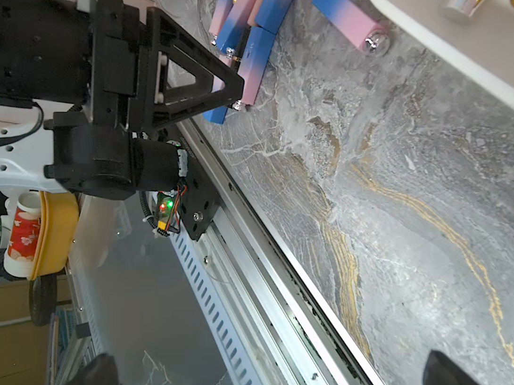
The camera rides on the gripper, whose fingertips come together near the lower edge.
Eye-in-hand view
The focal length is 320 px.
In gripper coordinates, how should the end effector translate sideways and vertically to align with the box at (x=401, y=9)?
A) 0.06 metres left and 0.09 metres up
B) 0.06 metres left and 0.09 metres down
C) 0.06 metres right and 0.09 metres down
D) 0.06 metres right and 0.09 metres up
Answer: D)
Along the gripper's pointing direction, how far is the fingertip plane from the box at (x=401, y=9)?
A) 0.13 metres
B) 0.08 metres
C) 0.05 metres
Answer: A)
